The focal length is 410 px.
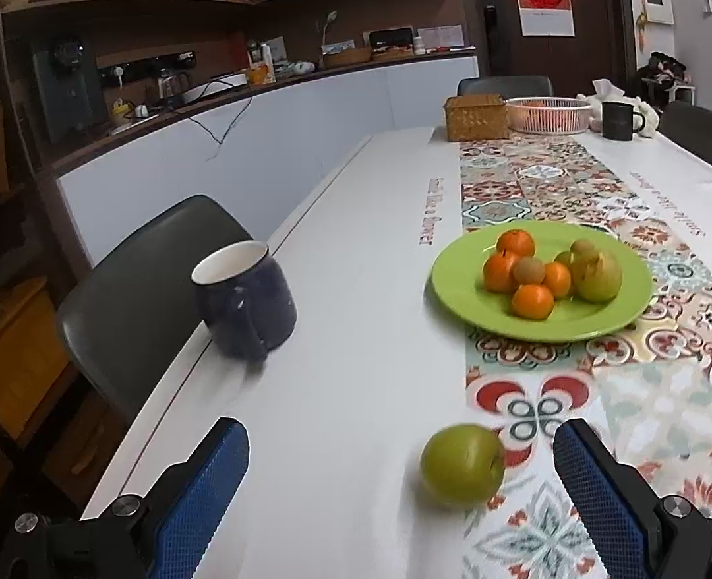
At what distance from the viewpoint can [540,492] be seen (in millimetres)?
199

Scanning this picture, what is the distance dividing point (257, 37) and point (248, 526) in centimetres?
259.5

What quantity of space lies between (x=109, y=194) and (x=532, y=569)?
41.49 inches

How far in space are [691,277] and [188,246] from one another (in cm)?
63.6

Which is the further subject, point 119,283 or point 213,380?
point 119,283

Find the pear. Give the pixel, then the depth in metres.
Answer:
(596, 274), 0.301 metres

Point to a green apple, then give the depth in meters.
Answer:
(462, 472), 0.185 meters

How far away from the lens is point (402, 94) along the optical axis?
1.903 meters

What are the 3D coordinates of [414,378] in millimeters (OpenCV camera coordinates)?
(45, 69, 307)

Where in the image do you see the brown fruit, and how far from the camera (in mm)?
(530, 270), 326 mm

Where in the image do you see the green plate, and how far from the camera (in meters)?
(544, 324), 0.301 meters

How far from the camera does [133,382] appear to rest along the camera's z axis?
384mm

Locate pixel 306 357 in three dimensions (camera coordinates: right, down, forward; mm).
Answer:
(-44, 61, 359)

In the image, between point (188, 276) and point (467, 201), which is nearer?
point (188, 276)

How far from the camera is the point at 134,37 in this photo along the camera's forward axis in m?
1.279

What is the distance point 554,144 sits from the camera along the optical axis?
0.826m

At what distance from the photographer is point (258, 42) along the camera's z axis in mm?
2120

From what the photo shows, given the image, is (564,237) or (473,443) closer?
(473,443)

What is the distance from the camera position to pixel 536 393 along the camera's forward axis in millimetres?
264

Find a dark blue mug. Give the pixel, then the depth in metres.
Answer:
(244, 297), 0.338 metres

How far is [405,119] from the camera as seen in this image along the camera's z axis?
197.1 cm

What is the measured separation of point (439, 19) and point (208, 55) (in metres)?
1.253
